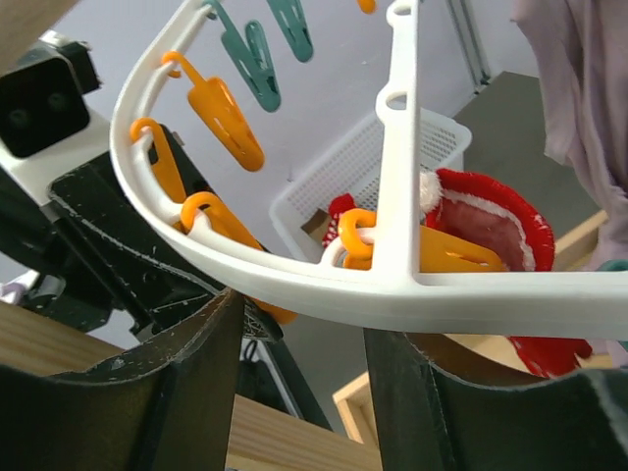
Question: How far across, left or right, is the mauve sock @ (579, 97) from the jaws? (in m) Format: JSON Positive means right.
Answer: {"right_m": 0.262}

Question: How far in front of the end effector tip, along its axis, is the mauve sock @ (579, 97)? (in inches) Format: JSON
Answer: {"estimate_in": 10.2}

